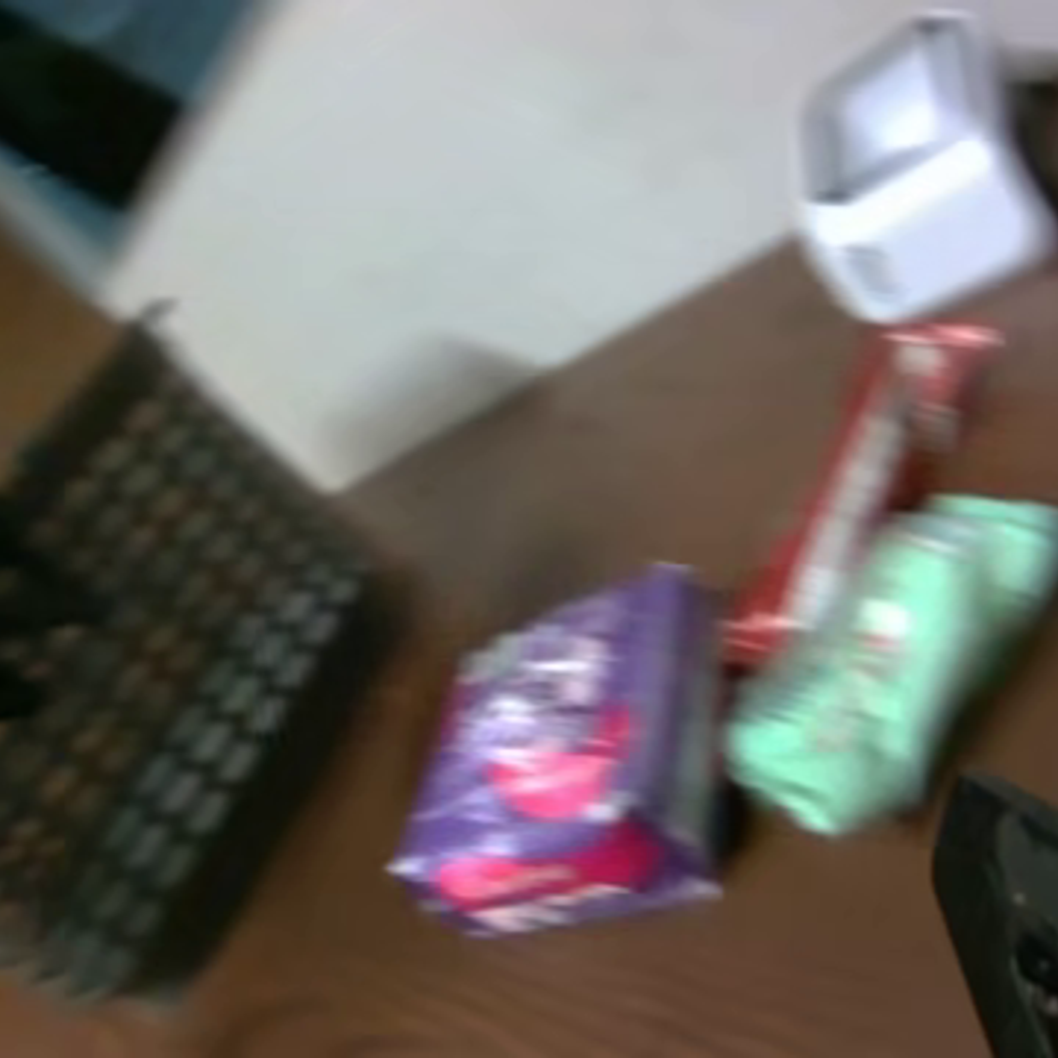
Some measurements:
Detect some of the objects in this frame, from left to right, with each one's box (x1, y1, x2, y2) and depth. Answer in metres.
1. purple snack package: [388, 564, 720, 935]; 0.324 m
2. red candy wrapper: [723, 323, 1002, 667]; 0.373 m

